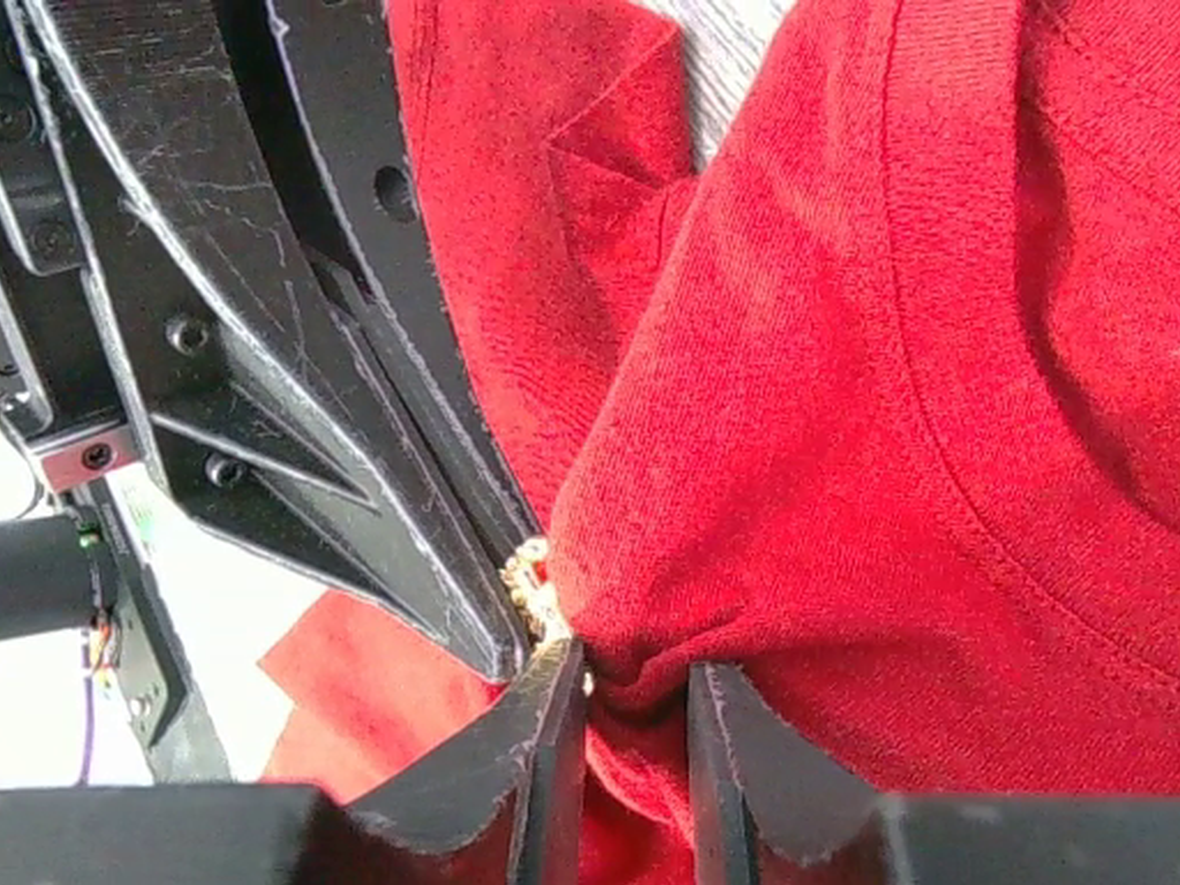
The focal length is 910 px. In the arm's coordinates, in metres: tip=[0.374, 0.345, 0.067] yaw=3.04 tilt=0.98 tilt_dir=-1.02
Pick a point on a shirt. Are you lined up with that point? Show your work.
Shirt: at (676, 634)
Spot straight below the gripper: (638, 661)
Gap right in the image ≈ 0.011 m
Gap up in the image ≈ 0.007 m
Image right, in the arm's axes = (cos(yaw), sin(yaw)) = (cos(3.04), sin(3.04)) = (-0.995, 0.101)
Image up, in the arm's axes = (-sin(yaw), cos(yaw)) = (-0.101, -0.995)
Move = gap right × image right + gap up × image up = 0.011 × (-0.995, 0.101) + 0.007 × (-0.101, -0.995) = (-0.012, -0.006) m
Target = tip + move = (0.374, 0.345) + (-0.012, -0.006) = (0.362, 0.339) m
Length of the move = √((-0.012)² + (-0.006)²) = 0.013 m
Lined up (within 0.02 m)? 0.013 < 0.02, so yes
